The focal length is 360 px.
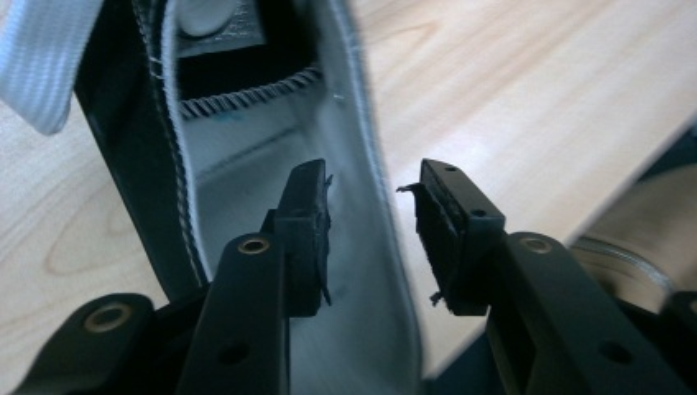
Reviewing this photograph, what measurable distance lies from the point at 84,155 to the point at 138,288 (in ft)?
0.159

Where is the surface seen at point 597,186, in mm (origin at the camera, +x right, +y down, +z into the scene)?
(129, -6, 184)

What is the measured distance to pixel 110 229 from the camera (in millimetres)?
121

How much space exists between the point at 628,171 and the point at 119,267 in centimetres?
24.2

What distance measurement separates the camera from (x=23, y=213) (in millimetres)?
114

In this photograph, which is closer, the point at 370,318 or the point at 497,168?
the point at 370,318

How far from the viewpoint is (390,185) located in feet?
0.492

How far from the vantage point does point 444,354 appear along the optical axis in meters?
0.159

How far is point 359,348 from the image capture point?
0.140 m

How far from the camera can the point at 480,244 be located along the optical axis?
77 millimetres

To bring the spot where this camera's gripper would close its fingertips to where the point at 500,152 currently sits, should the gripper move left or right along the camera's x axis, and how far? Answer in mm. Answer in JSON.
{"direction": "right", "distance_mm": 66}

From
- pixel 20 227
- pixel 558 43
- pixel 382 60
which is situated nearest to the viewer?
pixel 20 227

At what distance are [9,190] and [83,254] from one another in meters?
0.029

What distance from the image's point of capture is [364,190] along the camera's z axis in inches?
5.38

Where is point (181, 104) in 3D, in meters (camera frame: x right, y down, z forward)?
(-0.055, -0.031, 0.118)

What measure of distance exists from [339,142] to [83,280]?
100 mm

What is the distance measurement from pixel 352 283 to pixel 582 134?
14.1cm

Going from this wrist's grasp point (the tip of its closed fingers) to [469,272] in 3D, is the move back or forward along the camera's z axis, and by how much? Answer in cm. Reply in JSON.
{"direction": "back", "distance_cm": 2.7}

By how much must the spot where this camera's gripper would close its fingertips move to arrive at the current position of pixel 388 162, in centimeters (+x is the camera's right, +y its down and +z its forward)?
(1.2, -1.0, 4.2)

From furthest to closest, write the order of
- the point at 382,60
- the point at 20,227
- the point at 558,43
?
1. the point at 558,43
2. the point at 382,60
3. the point at 20,227

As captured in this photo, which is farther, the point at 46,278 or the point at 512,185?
the point at 512,185

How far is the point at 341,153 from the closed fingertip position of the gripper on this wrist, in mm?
31

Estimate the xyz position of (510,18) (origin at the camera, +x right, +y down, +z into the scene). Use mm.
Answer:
(76, -84, 167)

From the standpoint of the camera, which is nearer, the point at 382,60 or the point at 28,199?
the point at 28,199

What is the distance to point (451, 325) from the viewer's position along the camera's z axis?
0.160m

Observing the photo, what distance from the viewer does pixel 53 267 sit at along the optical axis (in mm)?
116

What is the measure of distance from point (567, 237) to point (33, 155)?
22.5 centimetres
